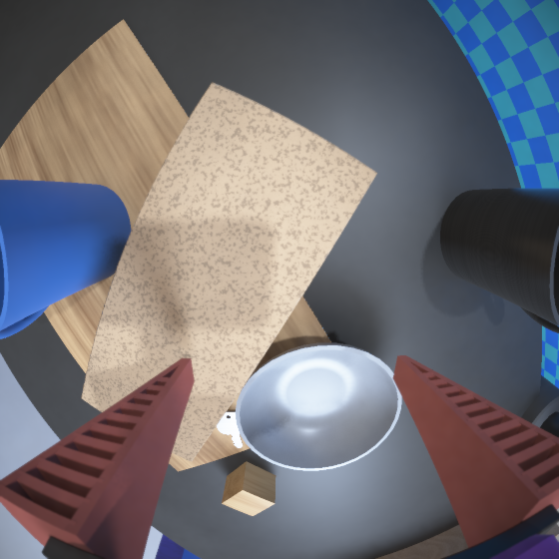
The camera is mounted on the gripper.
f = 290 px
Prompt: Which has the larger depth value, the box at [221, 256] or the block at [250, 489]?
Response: It's the block.

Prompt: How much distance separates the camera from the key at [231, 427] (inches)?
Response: Maybe 8.8 inches.

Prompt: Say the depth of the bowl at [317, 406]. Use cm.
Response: Somewhere near 21.5 centimetres.

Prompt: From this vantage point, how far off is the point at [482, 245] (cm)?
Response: About 13.8 centimetres.

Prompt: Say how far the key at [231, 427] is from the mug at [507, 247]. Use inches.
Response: roughly 9.4 inches

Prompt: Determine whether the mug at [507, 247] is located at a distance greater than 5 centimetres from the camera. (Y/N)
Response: Y

